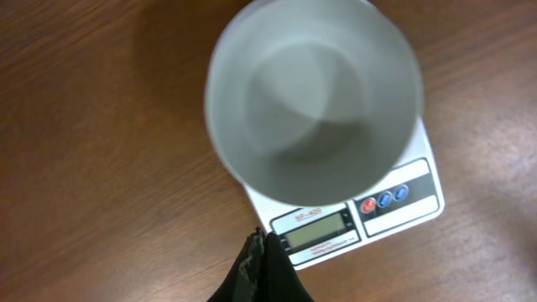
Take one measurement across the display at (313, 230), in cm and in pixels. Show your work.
Physical size: about 5.1 cm
Endpoints: (288, 240), (342, 220)
Apparent size = sqrt((342 - 288)^2 + (240 - 220)^2) = 58 px
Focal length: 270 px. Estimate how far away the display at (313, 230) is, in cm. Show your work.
Distance from the camera = focal length * physical size / apparent size = 270 * 5.1 / 58 = 23.7 cm
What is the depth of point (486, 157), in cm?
24.4
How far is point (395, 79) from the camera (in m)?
0.163
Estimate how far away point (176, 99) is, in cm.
23.8
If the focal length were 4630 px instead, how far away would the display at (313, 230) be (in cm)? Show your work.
Distance from the camera = focal length * physical size / apparent size = 4630 * 5.1 / 58 = 407.1 cm
